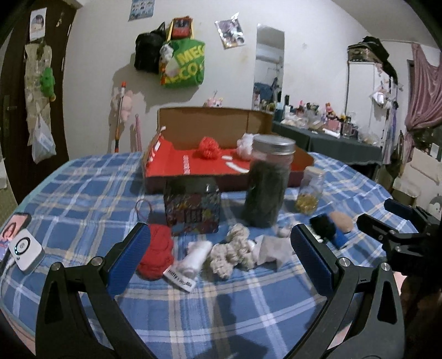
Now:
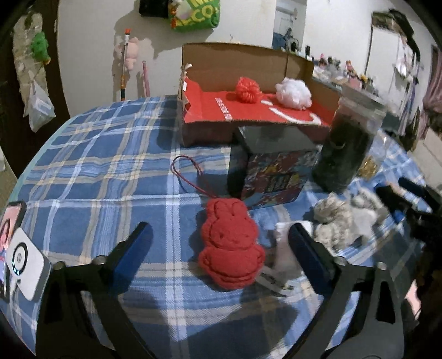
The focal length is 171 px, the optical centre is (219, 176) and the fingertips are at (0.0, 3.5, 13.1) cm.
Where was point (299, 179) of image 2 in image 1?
[211, 213]
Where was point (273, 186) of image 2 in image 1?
[189, 218]
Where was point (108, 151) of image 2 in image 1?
[96, 191]
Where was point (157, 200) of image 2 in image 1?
[120, 224]
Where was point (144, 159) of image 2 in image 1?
[119, 200]
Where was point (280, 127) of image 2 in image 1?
[200, 177]
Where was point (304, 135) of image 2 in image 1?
[215, 182]
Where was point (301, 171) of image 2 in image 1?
[210, 207]
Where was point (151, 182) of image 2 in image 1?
[120, 214]
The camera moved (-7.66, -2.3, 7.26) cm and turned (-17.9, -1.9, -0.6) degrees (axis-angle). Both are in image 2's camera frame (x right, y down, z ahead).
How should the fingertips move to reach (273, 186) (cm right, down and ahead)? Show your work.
Match in image 1: (189, 218)
Lens distortion: small
Without the rotation = (189, 218) rotated by (17.9, 1.9, 0.6) degrees = (195, 163)
Disparity in x = 195 − 273 = -78 px
Pixels from centre = 195 − 219 = -24 px
Depth = (focal length × move right − pixels from centre × move ahead) / disparity = (171 × (-7.66) − (-24) × 7.26) / (-78) = (-1309.86 − (-174.24)) / (-78) = -1135.62 / (-78) = 14.6 cm
Right of the camera ≈ 4.8 cm
Down from the camera ≈ 0.9 cm
From the fingertips = (right, down, depth) − fingertips = (4.8, 0.9, 14.6) − (0.0, 3.5, 13.1) = (4.8, -2.6, 1.5) cm
Between the fingers? no
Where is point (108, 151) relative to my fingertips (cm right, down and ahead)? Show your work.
Match in image 1: (96, 191)
Lens distortion: too large to triangulate
Estimated depth ≈ 21.2 cm
Right of the camera ≈ -16.3 cm
Down from the camera ≈ -3.7 cm
From the fingertips = (right, down, depth) − fingertips = (-16.3, -3.7, 21.2) − (0.0, 3.5, 13.1) = (-16.3, -7.2, 8.1) cm
Between the fingers? no
